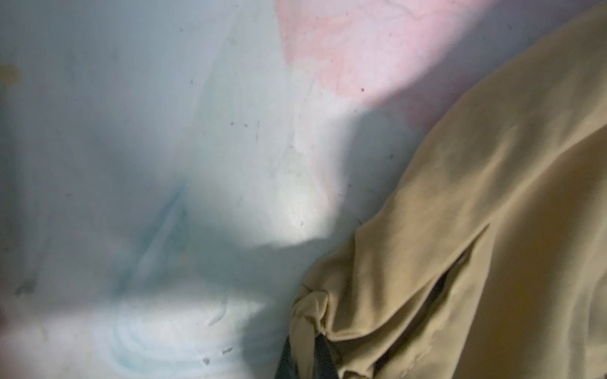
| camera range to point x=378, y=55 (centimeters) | 8.5 |
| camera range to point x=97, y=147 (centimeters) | 7.3 |
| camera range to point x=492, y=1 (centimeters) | 8.9 |
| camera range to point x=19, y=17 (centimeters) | 6.1 |
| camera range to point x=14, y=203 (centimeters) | 7.1 |
